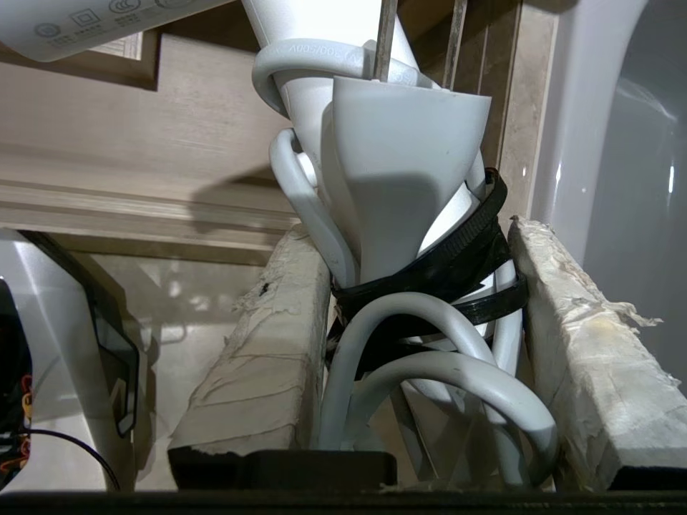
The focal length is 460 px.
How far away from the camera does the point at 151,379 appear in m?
0.886

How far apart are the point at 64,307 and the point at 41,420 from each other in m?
0.161

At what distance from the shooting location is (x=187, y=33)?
620mm

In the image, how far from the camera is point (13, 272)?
2.031ft

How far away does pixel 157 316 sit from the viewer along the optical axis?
2.869 ft

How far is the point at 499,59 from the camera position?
44.2cm

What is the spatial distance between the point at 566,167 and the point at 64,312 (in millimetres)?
661

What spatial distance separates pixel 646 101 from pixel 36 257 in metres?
1.075

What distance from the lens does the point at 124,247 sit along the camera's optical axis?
83.7 centimetres

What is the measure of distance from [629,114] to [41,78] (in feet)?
3.188

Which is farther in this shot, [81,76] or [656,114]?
[656,114]

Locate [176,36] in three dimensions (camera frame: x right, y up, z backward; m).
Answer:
(-0.219, 0.292, -0.617)

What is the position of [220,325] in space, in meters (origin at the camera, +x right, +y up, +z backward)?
(-0.235, -0.131, -0.901)

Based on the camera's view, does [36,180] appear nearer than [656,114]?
Yes

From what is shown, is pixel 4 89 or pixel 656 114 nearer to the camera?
pixel 4 89

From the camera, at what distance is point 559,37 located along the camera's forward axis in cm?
42.9

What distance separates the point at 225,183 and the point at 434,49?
13.12 inches

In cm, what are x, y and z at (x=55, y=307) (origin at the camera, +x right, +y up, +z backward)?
(-38.7, -6.7, -64.5)

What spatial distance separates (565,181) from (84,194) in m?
0.580

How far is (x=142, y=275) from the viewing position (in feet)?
2.824

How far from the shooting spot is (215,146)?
2.125ft
